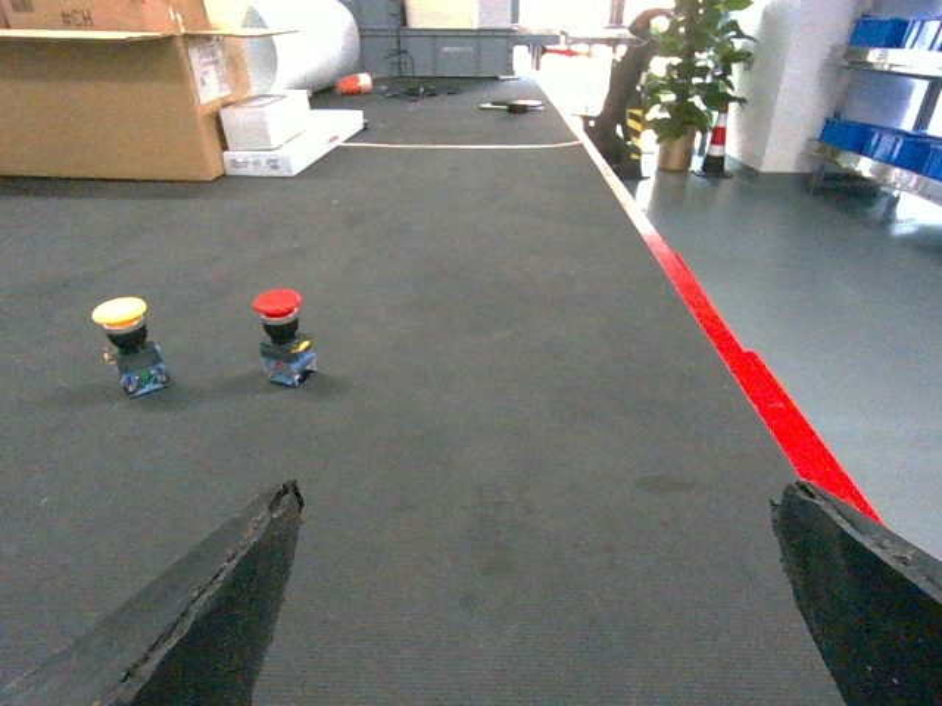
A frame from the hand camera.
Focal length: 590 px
For the fingers to line up with the red button at x=281, y=336, the hand should shift 181 mm to the left.
Along where the gripper points, the separation between its tips and the red button at x=281, y=336 is 361 mm.
